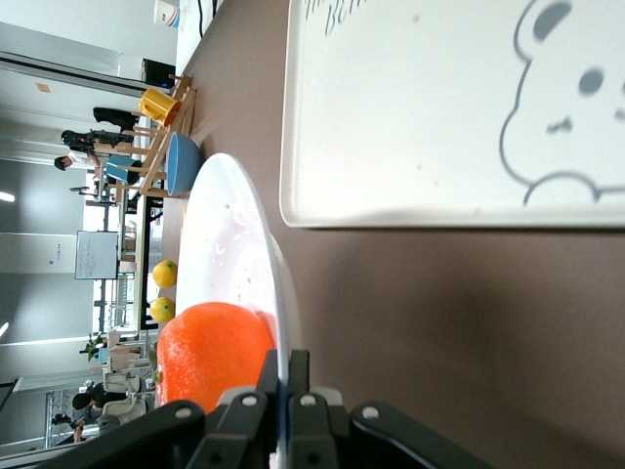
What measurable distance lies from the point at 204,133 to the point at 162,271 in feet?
1.199

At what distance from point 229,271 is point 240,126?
373mm

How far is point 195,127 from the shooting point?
88.9 cm

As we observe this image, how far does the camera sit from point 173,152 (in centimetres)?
82.5

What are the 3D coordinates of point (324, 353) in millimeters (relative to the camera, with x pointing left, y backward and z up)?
(-9, -335, -104)

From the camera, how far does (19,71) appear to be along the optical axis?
1.067 m

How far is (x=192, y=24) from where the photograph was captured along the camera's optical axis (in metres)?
1.004

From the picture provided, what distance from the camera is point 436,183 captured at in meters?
0.229

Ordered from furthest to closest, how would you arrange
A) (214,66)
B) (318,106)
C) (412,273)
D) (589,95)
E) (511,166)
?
1. (214,66)
2. (318,106)
3. (412,273)
4. (511,166)
5. (589,95)

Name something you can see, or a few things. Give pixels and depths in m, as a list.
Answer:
- orange [210,357]: 0.176 m
- plate [239,263]: 0.256 m

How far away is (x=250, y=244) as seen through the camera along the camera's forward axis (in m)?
0.241

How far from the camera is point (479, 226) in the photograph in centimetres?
20.3

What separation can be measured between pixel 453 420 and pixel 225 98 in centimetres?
62.5

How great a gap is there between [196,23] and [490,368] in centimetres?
105.8

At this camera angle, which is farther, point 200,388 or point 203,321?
point 203,321

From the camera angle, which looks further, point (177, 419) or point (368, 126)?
point (368, 126)

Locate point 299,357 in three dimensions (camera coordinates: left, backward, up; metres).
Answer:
(0.006, -0.150, -0.048)

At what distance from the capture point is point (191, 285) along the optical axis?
0.299 meters
